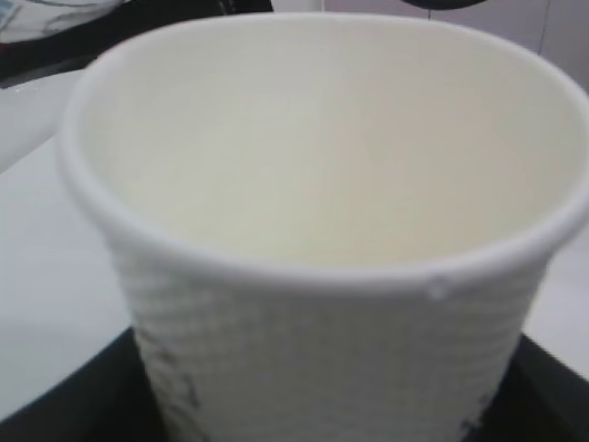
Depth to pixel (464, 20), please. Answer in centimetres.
141.3 cm
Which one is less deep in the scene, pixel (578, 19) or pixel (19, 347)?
pixel (19, 347)
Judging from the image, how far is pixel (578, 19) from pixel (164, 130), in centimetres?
150.1 cm
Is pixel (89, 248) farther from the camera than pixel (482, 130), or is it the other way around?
pixel (89, 248)
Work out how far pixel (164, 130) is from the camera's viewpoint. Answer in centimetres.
10.1 cm
